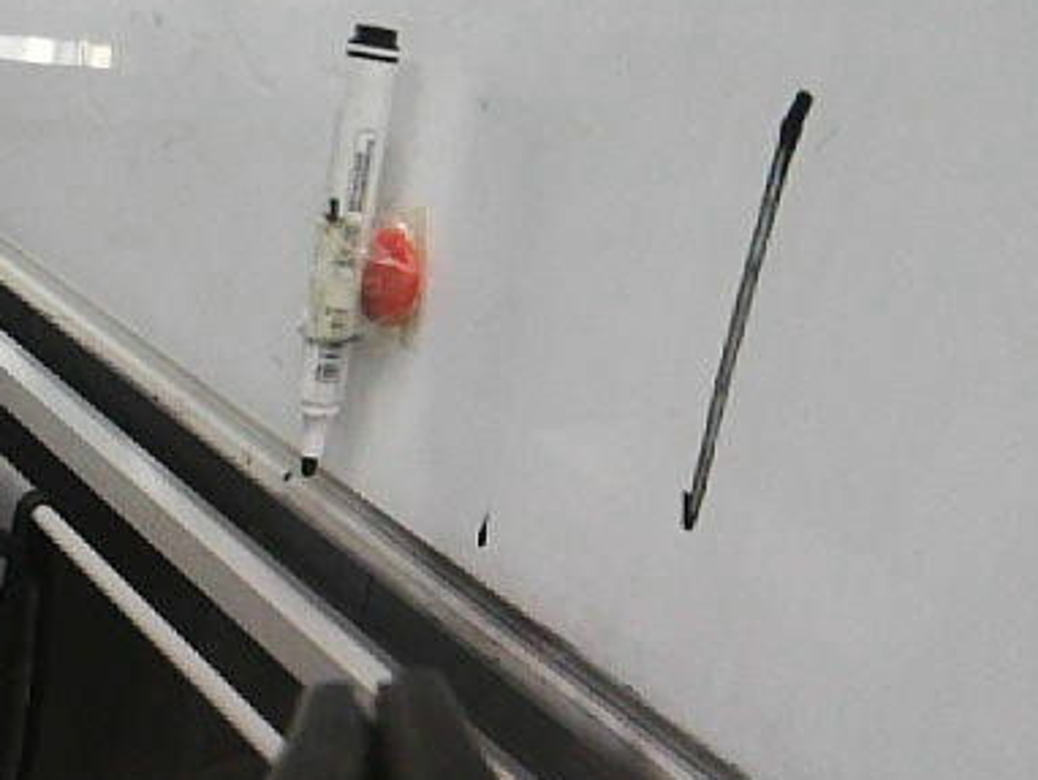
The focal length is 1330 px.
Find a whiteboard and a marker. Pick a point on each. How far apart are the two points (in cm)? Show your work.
Whiteboard: at (946, 610), depth: about 27.5 cm
Marker: at (373, 52), depth: about 36.7 cm
Offset across the image: about 18.3 cm
Depth offset = 36.7 - 27.5 = 9.2 cm
Total distance = sqrt(offset across the image^2 + depth offset^2) = sqrt(18.3^2 + 9.2^2) = 20.5 cm
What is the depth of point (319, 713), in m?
0.10
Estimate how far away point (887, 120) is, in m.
0.28
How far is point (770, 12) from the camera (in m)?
0.30
